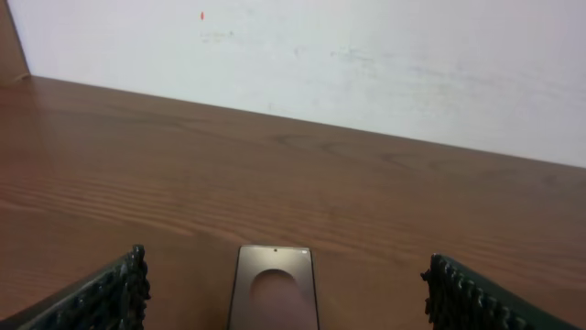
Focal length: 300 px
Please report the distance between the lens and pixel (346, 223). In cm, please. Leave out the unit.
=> 37.6
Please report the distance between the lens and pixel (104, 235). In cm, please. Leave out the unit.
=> 30.2
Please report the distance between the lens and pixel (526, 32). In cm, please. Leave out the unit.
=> 51.2
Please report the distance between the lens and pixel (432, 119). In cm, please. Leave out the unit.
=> 59.8
